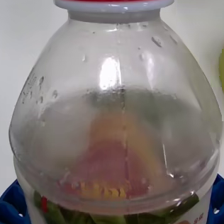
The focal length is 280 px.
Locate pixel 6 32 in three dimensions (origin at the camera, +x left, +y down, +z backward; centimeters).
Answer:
(16.6, -12.5, -42.6)

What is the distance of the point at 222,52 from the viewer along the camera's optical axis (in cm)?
41.0

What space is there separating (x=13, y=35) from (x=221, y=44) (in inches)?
12.92

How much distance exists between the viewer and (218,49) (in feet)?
1.400

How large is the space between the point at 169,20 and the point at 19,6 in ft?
0.798

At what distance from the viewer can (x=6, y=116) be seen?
1.345 feet

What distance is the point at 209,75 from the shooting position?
1.389 ft

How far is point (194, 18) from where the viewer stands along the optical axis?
17.07 inches

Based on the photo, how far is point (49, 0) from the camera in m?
0.435

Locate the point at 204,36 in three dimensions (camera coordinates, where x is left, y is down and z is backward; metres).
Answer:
(-0.147, -0.120, -0.430)

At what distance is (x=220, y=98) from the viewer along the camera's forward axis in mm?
420

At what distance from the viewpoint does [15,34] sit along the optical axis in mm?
426

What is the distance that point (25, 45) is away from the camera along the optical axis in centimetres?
42.4

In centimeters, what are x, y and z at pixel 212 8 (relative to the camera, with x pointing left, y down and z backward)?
(-16.4, -16.8, -43.5)
